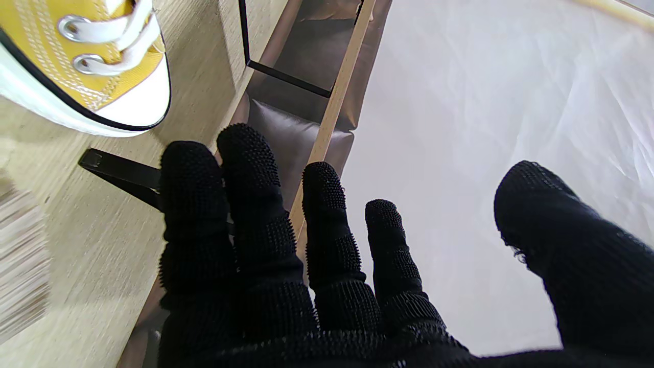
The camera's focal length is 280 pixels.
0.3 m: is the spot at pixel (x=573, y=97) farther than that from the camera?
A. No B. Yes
B

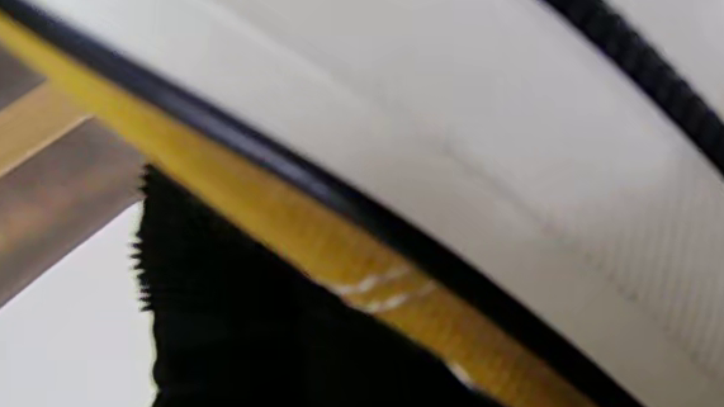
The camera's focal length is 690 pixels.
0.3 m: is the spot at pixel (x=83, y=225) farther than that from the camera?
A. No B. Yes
B

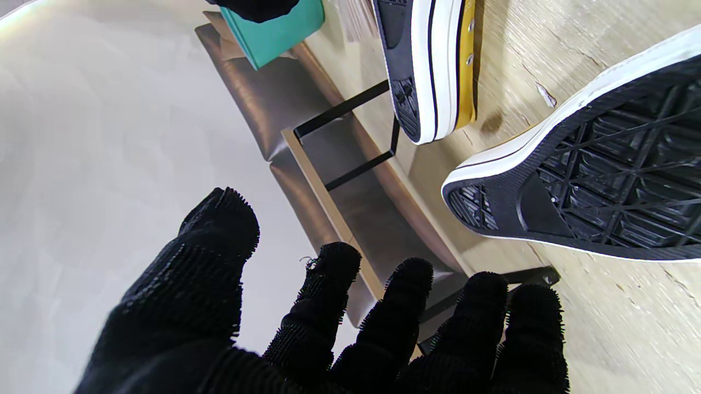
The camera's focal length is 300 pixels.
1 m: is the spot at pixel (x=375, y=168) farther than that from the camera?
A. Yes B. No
B

